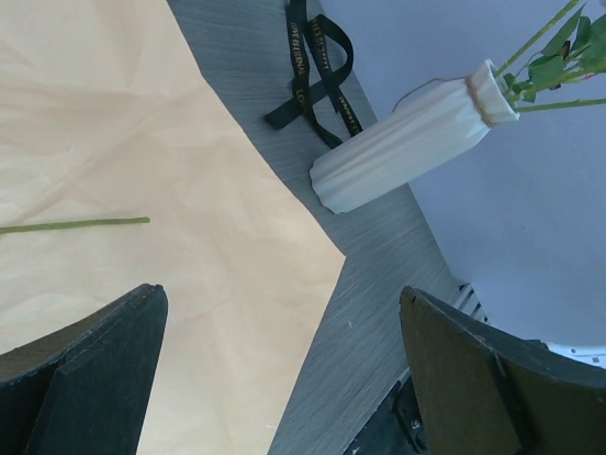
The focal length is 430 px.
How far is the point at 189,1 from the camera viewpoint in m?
0.51

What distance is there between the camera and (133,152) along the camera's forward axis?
37.1 centimetres

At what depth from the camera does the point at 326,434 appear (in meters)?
0.41

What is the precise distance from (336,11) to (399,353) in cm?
64.9

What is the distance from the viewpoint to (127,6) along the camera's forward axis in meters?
0.38

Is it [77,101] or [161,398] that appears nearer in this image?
[161,398]

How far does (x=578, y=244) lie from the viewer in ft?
2.35

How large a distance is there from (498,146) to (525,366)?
2.457ft

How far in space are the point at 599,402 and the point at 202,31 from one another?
546 mm

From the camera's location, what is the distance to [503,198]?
29.88 inches

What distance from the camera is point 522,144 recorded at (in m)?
0.73

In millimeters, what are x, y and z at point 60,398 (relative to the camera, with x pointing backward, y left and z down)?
(-77, 45, 31)

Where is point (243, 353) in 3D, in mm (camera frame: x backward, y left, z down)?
(-377, 53, 111)

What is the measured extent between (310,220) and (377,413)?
0.23m

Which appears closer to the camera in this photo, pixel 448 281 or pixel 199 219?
pixel 199 219

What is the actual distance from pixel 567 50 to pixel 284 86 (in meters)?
0.34

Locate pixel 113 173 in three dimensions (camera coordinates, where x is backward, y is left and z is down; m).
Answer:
(-0.350, 0.155, -0.045)

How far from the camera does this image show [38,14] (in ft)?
1.07

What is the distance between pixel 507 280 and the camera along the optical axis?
2.590ft

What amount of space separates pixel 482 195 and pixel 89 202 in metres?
0.66

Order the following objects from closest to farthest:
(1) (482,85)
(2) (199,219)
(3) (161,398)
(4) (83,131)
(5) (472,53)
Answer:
(3) (161,398), (4) (83,131), (2) (199,219), (1) (482,85), (5) (472,53)

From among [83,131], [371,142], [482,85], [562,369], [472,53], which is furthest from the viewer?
[472,53]
